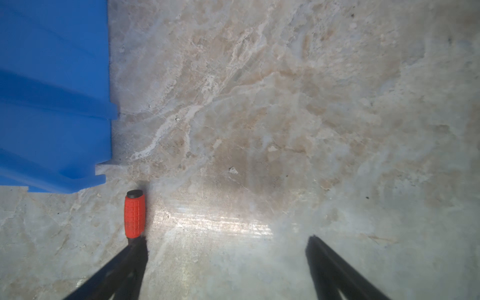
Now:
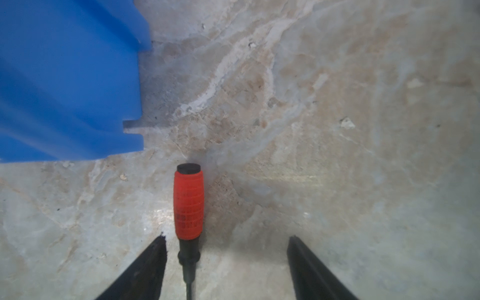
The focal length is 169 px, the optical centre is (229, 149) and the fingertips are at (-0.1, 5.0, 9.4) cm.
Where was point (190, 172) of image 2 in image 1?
[135, 196]
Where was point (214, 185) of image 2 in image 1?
[154, 204]
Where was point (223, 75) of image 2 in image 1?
[160, 136]
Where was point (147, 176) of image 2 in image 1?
[113, 195]
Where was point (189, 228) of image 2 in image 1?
[133, 231]
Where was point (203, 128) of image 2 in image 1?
[148, 167]
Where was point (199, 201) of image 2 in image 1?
[140, 215]
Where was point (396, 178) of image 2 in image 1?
[263, 207]
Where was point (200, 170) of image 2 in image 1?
[143, 194]
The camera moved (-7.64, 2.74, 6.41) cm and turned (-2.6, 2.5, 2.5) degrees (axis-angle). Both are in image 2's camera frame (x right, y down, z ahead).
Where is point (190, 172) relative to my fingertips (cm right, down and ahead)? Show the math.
Same point in image 1: (135, 196)
Lens distortion: small
With the camera's turn undone = (135, 196) rotated by (2.6, -2.5, -2.5) degrees = (128, 193)
Shift in x = 128 - 190 = -62 px
Pixels from centre = 128 - 229 = -101 px
Depth = (focal length * move right - pixels from centre * move ahead) / shift = (169 * (-7.64) - (-101) * 6.41) / (-62) = (-1291.16 - (-647.41)) / (-62) = -643.75 / (-62) = 10.4 cm
Right of the camera = (x - centre x) * depth / focal length = (190 - 229) * 10.4 / 169 = -2.4 cm
Down from the camera = (y - centre y) * depth / focal length = (172 - 149) * 10.4 / 169 = 1.4 cm
Offset = (right, down, depth) - fingertips = (-2.4, 1.4, 10.4) - (-0.1, 5.0, 9.4) = (-2.3, -3.6, 1.0) cm
Between the fingers? no
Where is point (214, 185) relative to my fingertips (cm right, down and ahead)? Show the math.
Same point in image 1: (154, 204)
Lens distortion: small
With the camera's turn undone = (154, 204) rotated by (2.6, -2.5, -2.5) degrees = (148, 200)
Shift in x = 148 - 214 = -66 px
Pixels from centre = 148 - 229 = -81 px
Depth = (focal length * move right - pixels from centre * move ahead) / shift = (169 * (-7.64) - (-81) * 6.41) / (-66) = (-1291.16 - (-519.21)) / (-66) = -771.95 / (-66) = 11.7 cm
Right of the camera = (x - centre x) * depth / focal length = (214 - 229) * 11.7 / 169 = -1.0 cm
Down from the camera = (y - centre y) * depth / focal length = (185 - 149) * 11.7 / 169 = 2.5 cm
Offset = (right, down, depth) - fingertips = (-1.0, 2.5, 11.7) - (-0.1, 5.0, 9.4) = (-0.9, -2.5, 2.3) cm
Between the fingers? no
